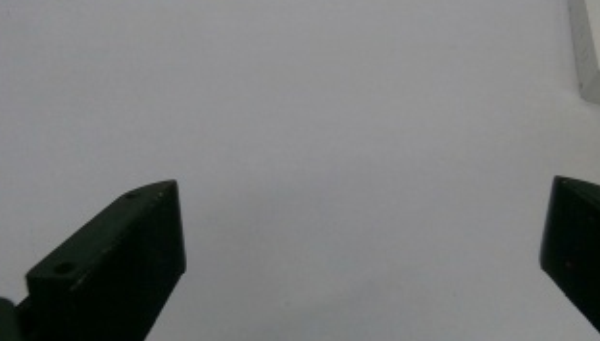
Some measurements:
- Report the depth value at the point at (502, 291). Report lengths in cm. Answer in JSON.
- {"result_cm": 17.6}
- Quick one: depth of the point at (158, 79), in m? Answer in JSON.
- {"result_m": 0.269}
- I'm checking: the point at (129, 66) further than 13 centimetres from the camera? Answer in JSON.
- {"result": true}
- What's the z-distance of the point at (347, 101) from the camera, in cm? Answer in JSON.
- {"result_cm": 26.8}
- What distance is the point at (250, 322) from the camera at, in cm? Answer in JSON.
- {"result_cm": 16.0}
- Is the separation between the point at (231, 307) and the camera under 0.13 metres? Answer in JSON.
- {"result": false}
